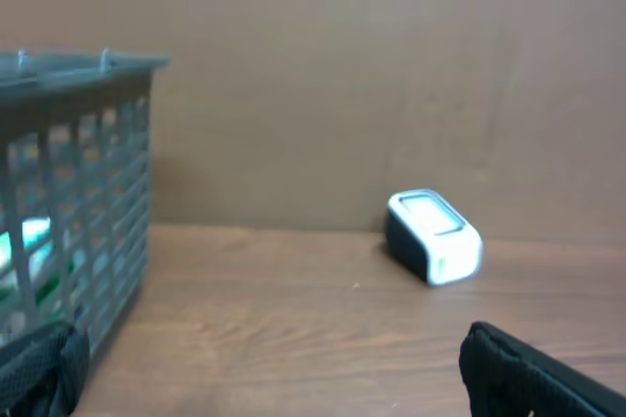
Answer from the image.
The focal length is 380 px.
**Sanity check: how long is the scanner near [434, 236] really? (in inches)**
6.0 in

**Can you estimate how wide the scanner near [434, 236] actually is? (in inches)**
4.1 in

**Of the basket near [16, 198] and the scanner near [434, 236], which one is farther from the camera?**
The scanner

